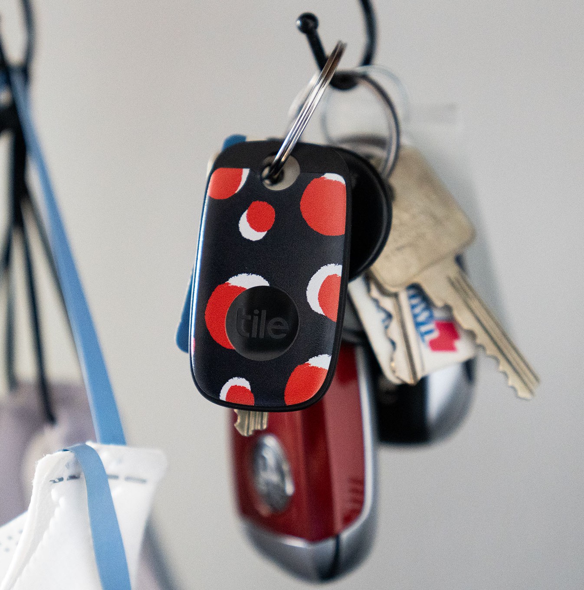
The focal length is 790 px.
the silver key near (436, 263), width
2.5 centimeters.
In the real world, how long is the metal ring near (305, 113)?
3.2 centimeters.
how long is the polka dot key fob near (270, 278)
5.5 centimeters.
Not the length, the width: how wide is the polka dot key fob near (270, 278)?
3.1 centimeters.
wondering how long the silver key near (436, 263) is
6.2 centimeters.
